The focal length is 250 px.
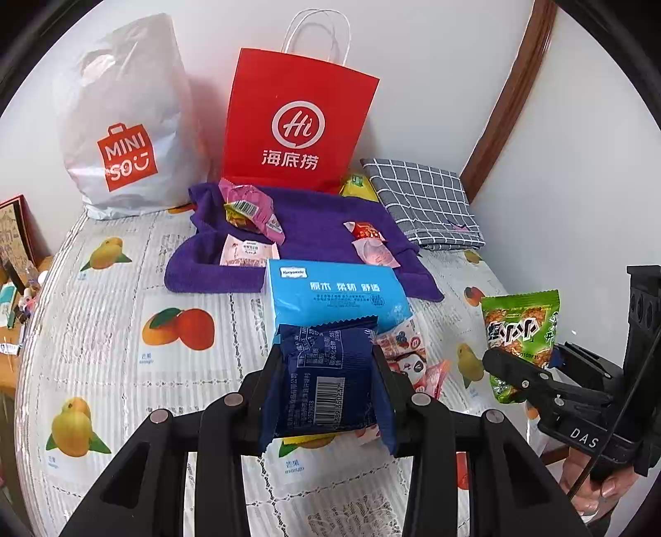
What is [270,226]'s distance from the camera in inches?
13.70

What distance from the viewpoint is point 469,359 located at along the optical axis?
12.67 inches

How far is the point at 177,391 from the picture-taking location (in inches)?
7.58

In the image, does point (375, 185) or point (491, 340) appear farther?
point (375, 185)

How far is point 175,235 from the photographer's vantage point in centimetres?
31.8

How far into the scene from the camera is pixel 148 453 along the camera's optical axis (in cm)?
4.7

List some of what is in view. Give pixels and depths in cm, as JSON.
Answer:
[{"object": "pale sachet", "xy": [248, 250], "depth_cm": 30.8}, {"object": "purple towel", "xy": [314, 240], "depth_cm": 39.6}, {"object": "folded grey checked cloth", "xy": [430, 203], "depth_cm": 55.6}, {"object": "red paper bag", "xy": [298, 124], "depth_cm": 34.0}, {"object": "fruit-printed tablecloth", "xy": [124, 331], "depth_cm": 20.7}, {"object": "small panda-printed sweet wrapper", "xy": [409, 364], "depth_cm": 23.7}]

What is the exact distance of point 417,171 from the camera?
0.556 m

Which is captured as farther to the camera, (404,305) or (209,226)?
(209,226)

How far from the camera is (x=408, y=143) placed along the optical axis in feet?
1.787

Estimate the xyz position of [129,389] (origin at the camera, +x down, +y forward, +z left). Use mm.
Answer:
(97, 173, 187)

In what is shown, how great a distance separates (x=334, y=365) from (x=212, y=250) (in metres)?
0.260

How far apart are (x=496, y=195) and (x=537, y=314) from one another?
2.232ft

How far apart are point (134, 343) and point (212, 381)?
0.314ft

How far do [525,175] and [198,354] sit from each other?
84.1 cm

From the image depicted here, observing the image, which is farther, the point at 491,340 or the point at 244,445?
the point at 491,340

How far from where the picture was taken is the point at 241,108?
0.960 feet

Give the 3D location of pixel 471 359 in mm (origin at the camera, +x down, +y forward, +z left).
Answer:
(108, 323, -215)
